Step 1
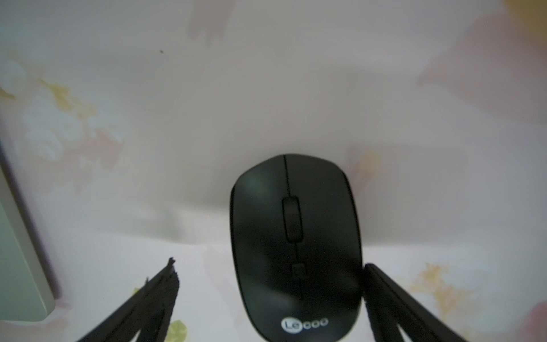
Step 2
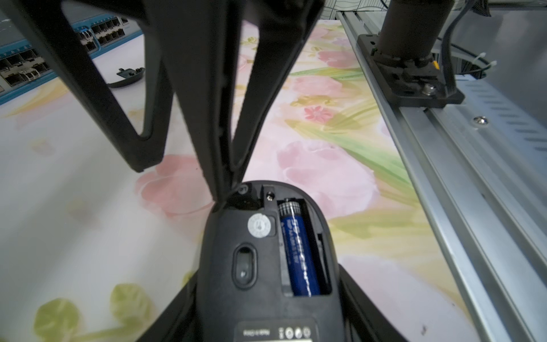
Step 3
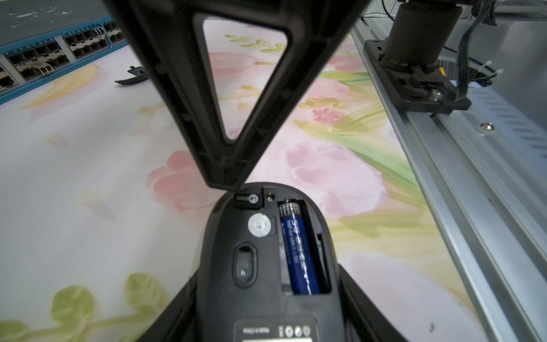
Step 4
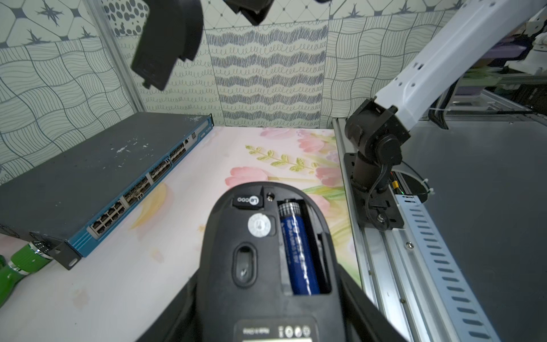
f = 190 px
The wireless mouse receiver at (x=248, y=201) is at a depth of 86 millimetres.
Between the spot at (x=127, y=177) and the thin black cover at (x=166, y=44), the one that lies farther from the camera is the spot at (x=127, y=177).
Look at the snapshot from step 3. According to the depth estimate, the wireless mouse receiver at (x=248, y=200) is 86 millimetres from the camera.
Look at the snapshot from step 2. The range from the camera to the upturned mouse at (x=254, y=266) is 69 millimetres.
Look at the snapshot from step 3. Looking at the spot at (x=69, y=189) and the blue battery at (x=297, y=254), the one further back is the spot at (x=69, y=189).
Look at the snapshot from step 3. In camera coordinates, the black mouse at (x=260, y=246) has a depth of 74 millimetres.
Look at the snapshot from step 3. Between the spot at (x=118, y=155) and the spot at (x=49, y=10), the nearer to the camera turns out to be the spot at (x=118, y=155).
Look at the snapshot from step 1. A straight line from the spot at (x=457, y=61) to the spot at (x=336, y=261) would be 89 millimetres long.
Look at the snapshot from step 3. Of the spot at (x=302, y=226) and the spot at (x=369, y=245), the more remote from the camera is the spot at (x=369, y=245).
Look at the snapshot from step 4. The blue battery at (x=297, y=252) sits 75 millimetres from the camera.
